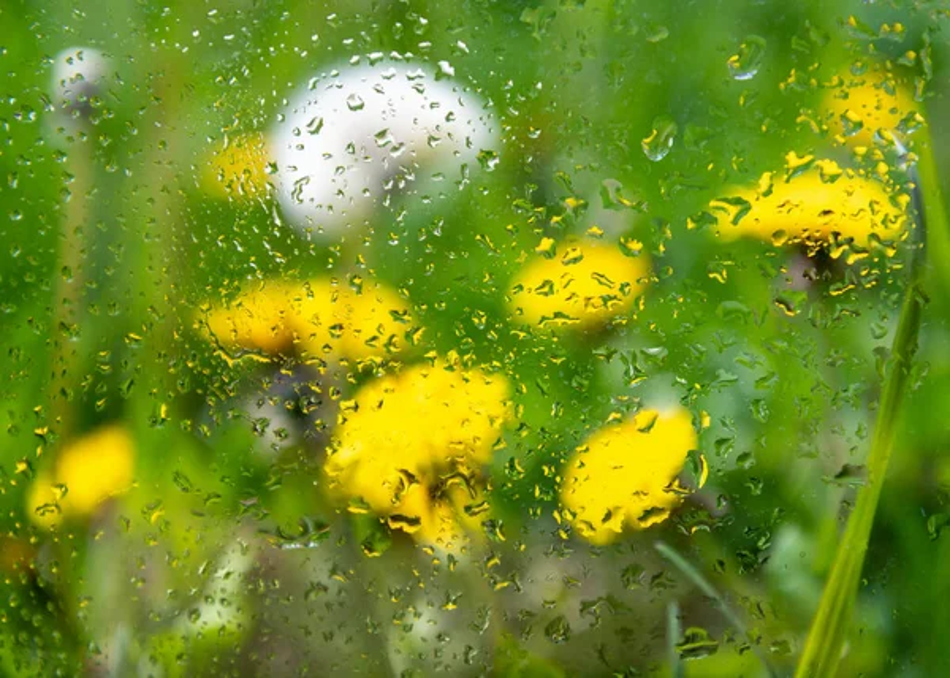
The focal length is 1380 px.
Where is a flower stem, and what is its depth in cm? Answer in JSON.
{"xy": [881, 447], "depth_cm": 29.7}
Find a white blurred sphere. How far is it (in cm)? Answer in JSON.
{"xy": [372, 141], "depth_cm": 29.3}
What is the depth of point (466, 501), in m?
0.294
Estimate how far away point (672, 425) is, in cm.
29.4
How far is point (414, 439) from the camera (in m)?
0.295
